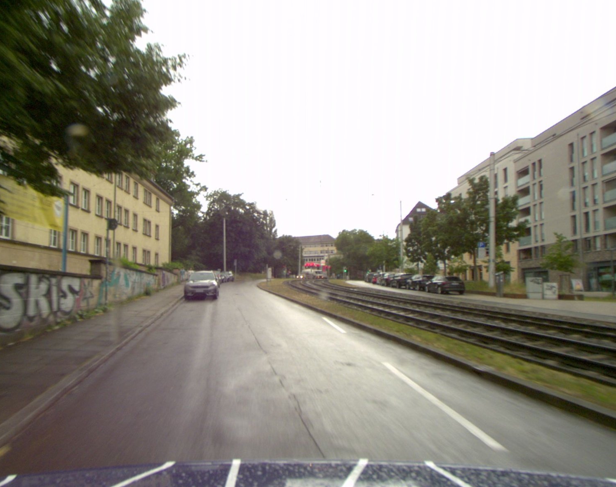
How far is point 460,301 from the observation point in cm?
2069

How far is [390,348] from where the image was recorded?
8318mm

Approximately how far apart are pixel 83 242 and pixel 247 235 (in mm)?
44122

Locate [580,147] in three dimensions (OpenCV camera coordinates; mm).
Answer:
(30009, -10630, 50854)

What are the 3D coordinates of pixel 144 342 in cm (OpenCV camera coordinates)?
(-388, 231, 809)

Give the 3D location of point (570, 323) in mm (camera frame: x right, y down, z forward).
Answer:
(7520, 2444, 12746)

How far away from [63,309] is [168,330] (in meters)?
2.79

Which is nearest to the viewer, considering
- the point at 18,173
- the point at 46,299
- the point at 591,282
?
the point at 18,173

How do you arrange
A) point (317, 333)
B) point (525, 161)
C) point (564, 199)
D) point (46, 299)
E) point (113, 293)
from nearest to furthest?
point (46, 299) < point (317, 333) < point (113, 293) < point (564, 199) < point (525, 161)

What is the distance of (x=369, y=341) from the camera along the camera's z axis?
29.6ft

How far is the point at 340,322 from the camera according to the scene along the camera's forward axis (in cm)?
1183

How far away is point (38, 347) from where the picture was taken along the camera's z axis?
252 inches

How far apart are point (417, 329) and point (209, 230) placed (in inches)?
2761

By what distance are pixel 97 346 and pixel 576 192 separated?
188ft

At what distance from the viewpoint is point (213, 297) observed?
19368 mm

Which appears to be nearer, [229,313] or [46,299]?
[46,299]

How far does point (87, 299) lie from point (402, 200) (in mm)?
52615

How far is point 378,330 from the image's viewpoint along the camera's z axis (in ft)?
32.6

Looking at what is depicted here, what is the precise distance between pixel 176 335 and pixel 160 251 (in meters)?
43.1

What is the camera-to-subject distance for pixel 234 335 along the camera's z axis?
9.36m

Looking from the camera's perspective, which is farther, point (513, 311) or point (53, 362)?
point (513, 311)

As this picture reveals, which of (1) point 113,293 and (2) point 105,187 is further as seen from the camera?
(2) point 105,187

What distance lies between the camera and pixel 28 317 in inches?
264
